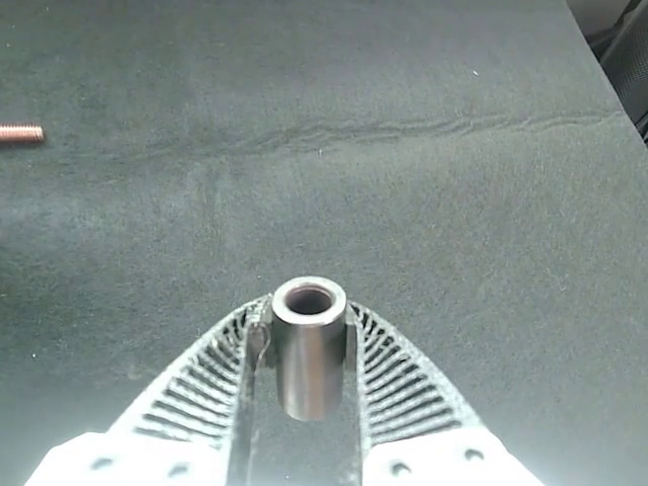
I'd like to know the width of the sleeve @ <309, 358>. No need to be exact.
About 2 cm.
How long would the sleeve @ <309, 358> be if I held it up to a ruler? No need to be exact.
About 4 cm.
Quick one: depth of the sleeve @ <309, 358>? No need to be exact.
About 12 cm.
